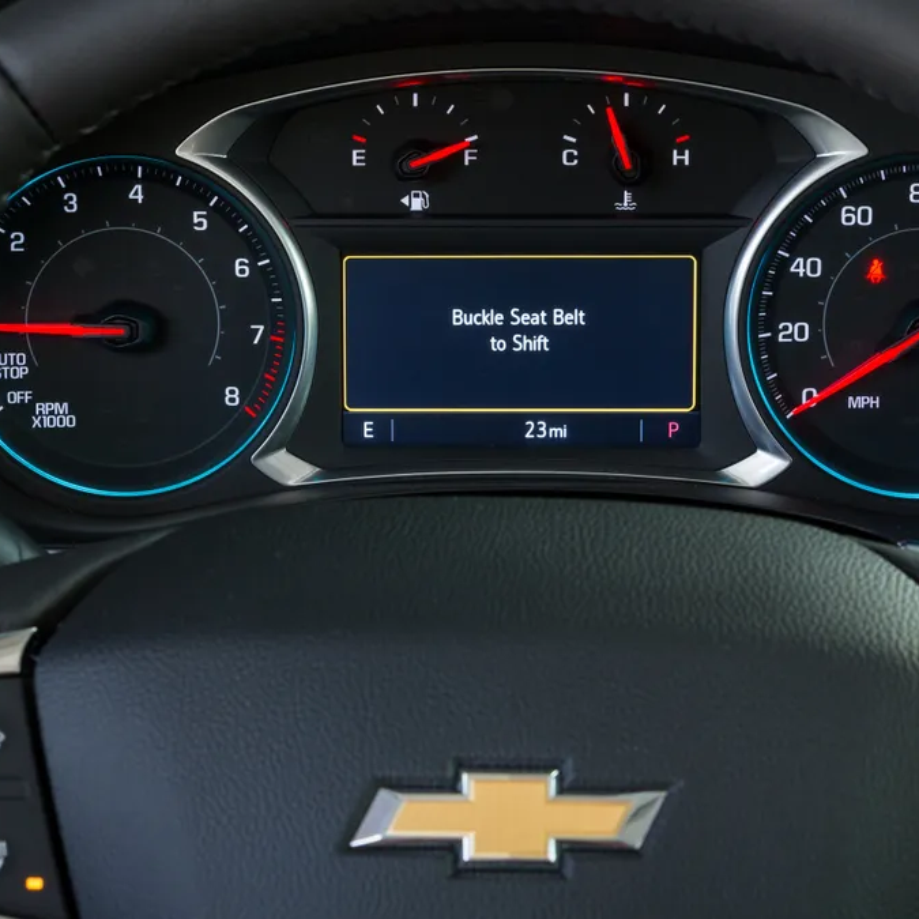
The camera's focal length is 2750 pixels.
Estimate the physical length of the chrome gauge bezel located at (797, 185) from the picture. [cm]
Answer:
18.0 centimeters.
What's the z-distance of the instrument cluster located at (520, 302) from the camera (cm)?
Answer:
72.9 centimeters.
Now find how far the red needle located at (53, 330) is from the chrome gauge bezel located at (797, 185). [cm]
Answer:
20.1 centimeters.
